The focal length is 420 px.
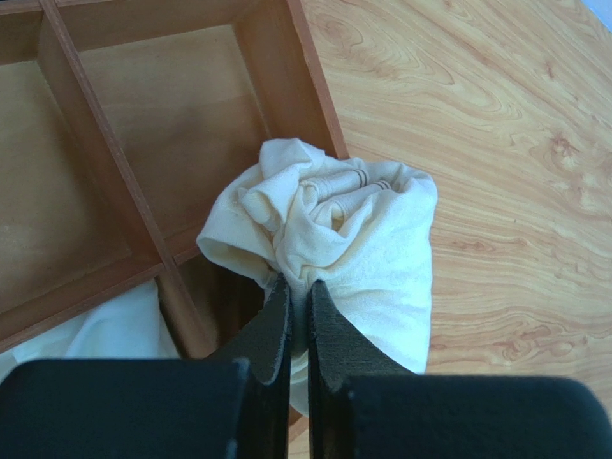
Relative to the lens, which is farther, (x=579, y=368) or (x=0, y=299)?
(x=579, y=368)

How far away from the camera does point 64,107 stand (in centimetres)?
15.3

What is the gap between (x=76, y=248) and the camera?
0.533 ft

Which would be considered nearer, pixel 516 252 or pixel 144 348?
pixel 144 348

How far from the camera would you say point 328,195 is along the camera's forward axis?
137mm

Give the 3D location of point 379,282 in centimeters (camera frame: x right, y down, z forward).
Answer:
(2.4, 1.7, 13.3)

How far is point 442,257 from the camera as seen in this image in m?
0.29

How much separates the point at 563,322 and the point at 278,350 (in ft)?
1.38

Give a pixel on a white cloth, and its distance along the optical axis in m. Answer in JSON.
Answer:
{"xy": [87, 342], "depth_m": 0.125}

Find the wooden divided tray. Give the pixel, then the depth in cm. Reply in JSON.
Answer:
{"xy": [113, 182], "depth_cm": 14.6}

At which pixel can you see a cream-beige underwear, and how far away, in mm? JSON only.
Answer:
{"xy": [341, 225], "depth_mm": 134}

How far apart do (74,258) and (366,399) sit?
16.2 cm

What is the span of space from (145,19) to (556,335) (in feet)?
1.41

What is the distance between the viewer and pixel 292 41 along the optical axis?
0.17 metres

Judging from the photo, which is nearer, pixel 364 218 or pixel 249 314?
pixel 364 218

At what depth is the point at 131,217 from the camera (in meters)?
0.15

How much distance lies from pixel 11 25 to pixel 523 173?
14.22 inches

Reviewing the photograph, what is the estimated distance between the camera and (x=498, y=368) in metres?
0.34

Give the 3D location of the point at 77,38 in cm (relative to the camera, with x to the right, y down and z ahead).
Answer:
(-8.3, -6.9, 14.9)

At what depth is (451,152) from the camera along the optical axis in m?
0.30
